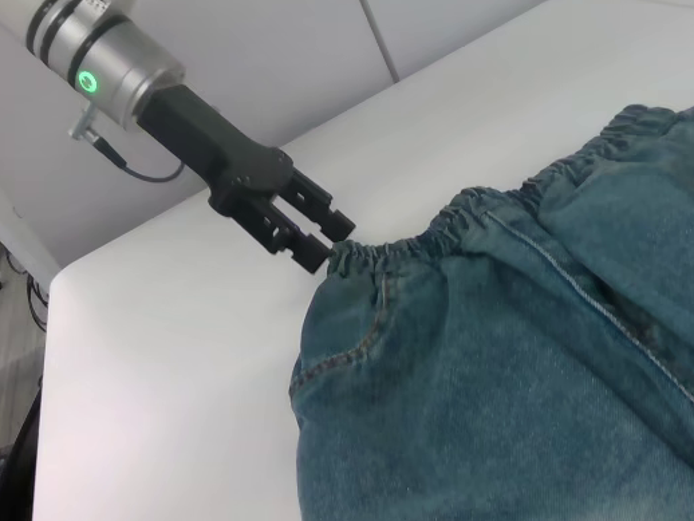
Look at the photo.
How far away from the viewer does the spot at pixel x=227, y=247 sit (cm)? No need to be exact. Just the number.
67
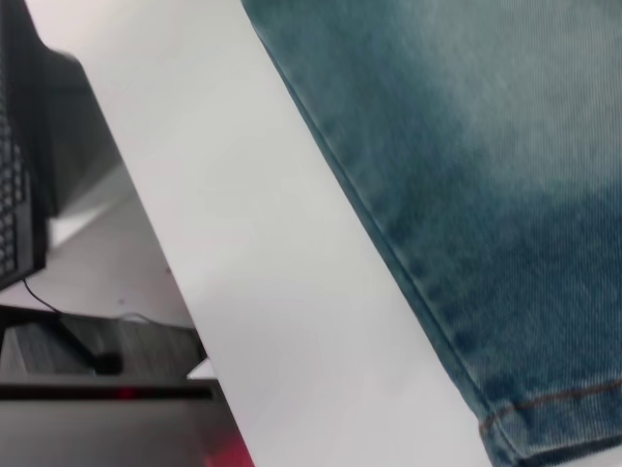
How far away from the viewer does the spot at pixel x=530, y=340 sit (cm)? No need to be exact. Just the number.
23
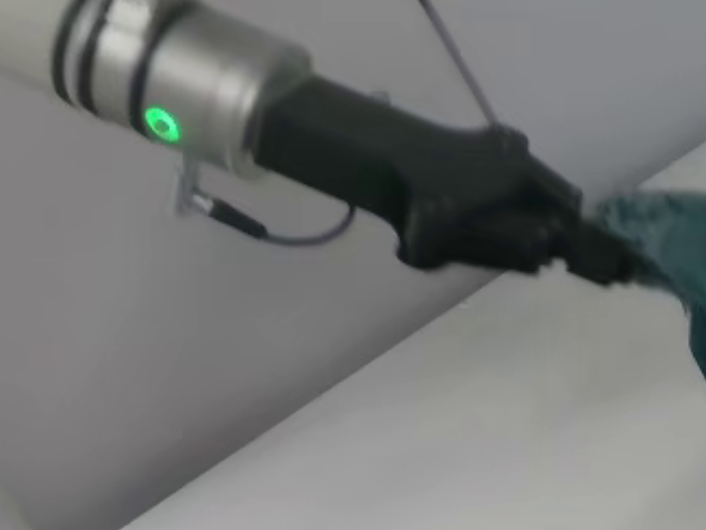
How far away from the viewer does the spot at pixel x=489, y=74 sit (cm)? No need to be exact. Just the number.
84
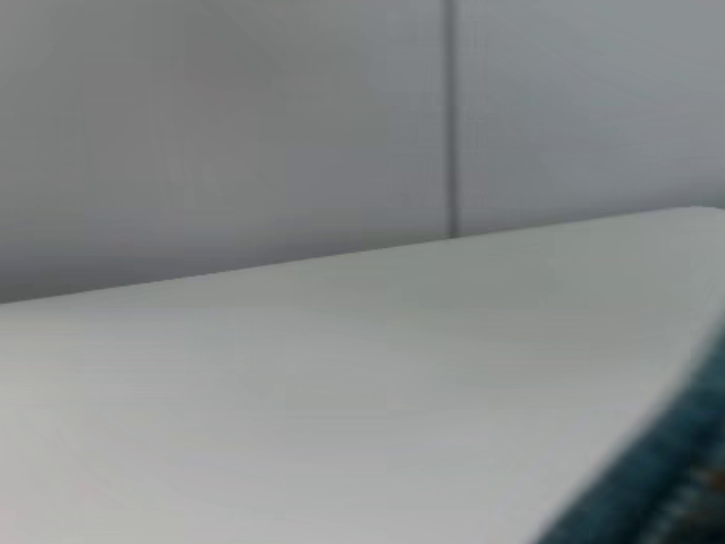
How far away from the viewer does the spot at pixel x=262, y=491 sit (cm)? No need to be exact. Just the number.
37
